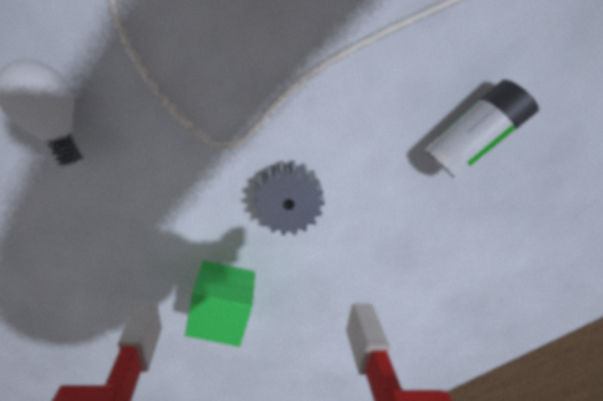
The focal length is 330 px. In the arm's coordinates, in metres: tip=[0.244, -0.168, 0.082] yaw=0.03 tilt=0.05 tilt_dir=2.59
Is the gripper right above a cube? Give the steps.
Cube: pixel (220, 303)
Where the gripper would land: (261, 204)
Offset right in the picture ~ -0.027 m
Offset up in the picture ~ -0.065 m
Picture right, in the arm's axes = (cos(yaw), sin(yaw)) = (cos(0.03), sin(0.03)) = (1.000, 0.030)
Picture up, in the arm's axes = (-sin(yaw), cos(yaw)) = (-0.030, 1.000)
Move = offset right * picture right + offset up * picture up = -0.027 * (1.000, 0.030) + (-0.065) * (-0.030, 1.000) = (-0.025, -0.066) m
Target = tip + move = (0.244, -0.168) + (-0.025, -0.066) = (0.219, -0.234) m
Length of the move = sqrt((-0.025)**2 + (-0.066)**2) = 0.071 m
Lined up (within 0.02 m)? 0.071 >= 0.02, so no
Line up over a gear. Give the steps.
Gear: pixel (283, 189)
Where the gripper would land: (261, 204)
Offset right in the picture ~ 0.013 m
Offset up in the picture ~ 0.010 m
Picture right, in the arm's axes = (cos(yaw), sin(yaw)) = (cos(0.03), sin(0.03)) = (1.000, 0.030)
Picture up, in the arm's axes = (-sin(yaw), cos(yaw)) = (-0.030, 1.000)
Move = offset right * picture right + offset up * picture up = 0.013 * (1.000, 0.030) + 0.010 * (-0.030, 1.000) = (0.013, 0.010) m
Target = tip + move = (0.244, -0.168) + (0.013, 0.010) = (0.257, -0.158) m
Length of the move = sqrt(0.013**2 + 0.010**2) = 0.016 m
Already lined up (within 0.02 m)? 0.016 < 0.02, so yes
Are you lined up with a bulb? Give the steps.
Bulb: pixel (39, 105)
Where the gripper would land: (261, 204)
Offset right in the picture ~ -0.119 m
Offset up in the picture ~ 0.060 m
Picture right, in the arm's axes = (cos(yaw), sin(yaw)) = (cos(0.03), sin(0.03)) = (1.000, 0.030)
Picture up, in the arm's axes = (-sin(yaw), cos(yaw)) = (-0.030, 1.000)
Move = offset right * picture right + offset up * picture up = -0.119 * (1.000, 0.030) + 0.060 * (-0.030, 1.000) = (-0.121, 0.056) m
Target = tip + move = (0.244, -0.168) + (-0.121, 0.056) = (0.123, -0.112) m
Length of the move = sqrt((-0.121)**2 + 0.056**2) = 0.133 m
Lined up (within 0.02 m)? 0.133 >= 0.02, so no
